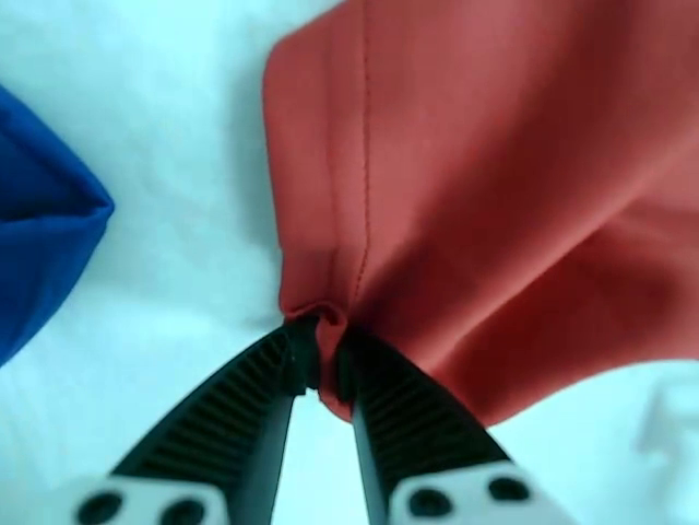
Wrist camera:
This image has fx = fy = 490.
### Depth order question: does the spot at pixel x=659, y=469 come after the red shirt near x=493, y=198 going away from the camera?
Yes

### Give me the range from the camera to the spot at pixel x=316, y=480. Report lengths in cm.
15.8 cm

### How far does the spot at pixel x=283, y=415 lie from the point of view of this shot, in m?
0.107 m

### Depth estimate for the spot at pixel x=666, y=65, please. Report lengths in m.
0.097 m

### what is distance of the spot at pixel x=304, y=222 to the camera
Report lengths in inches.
4.4 in

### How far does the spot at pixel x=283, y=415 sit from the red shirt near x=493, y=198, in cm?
6.7 cm

